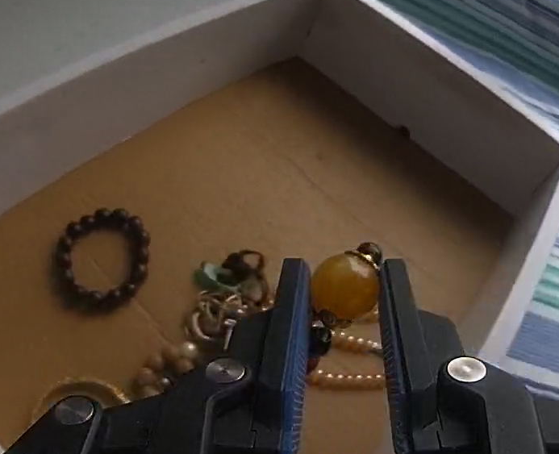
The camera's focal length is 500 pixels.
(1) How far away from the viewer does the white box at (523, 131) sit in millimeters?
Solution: approximately 404 mm
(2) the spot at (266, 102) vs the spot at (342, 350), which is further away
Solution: the spot at (266, 102)
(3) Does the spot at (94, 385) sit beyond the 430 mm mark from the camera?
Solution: no
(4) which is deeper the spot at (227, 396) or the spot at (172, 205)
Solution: the spot at (172, 205)
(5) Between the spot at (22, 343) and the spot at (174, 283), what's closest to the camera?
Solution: the spot at (22, 343)
